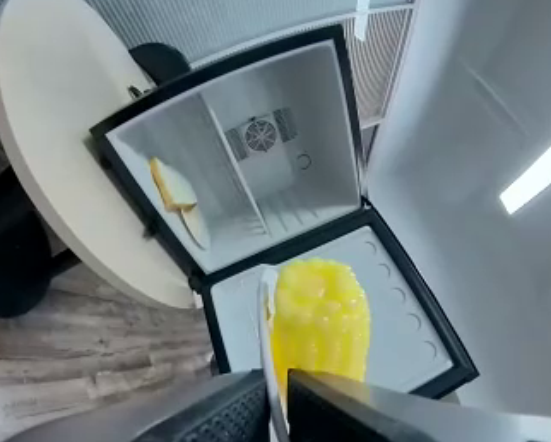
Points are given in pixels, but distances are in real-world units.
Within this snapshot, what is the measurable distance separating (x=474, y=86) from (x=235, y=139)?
2.467 m

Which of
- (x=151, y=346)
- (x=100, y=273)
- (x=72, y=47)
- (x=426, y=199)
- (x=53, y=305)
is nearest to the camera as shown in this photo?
(x=100, y=273)

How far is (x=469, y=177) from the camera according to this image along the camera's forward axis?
238.2 cm

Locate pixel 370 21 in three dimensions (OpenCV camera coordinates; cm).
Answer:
(58.7, -125.8, 136.2)

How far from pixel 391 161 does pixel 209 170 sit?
2665 millimetres

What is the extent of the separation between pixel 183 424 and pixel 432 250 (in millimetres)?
2994

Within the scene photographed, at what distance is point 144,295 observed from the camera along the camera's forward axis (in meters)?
0.384

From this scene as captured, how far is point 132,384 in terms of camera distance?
102.1 cm

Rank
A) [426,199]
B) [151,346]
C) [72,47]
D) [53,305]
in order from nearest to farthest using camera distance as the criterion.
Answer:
[72,47]
[53,305]
[151,346]
[426,199]

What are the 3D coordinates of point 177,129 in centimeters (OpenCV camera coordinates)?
(-23.2, -21.9, 57.9)

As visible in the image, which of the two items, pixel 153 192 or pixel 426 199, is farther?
pixel 426 199

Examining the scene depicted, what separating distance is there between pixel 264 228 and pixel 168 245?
0.739ft

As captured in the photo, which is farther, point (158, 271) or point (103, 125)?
point (158, 271)

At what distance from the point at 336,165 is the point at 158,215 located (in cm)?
42.0

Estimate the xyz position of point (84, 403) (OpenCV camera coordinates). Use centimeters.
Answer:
(-73.5, 68.5, 71.6)

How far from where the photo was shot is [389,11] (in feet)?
4.331

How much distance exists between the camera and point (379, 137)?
2.429m

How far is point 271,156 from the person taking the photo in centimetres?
68.5

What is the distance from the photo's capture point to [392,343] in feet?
1.352

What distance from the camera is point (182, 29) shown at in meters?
1.103

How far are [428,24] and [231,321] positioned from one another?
221.5 centimetres

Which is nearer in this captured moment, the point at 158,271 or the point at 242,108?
the point at 158,271

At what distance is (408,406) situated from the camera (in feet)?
0.207
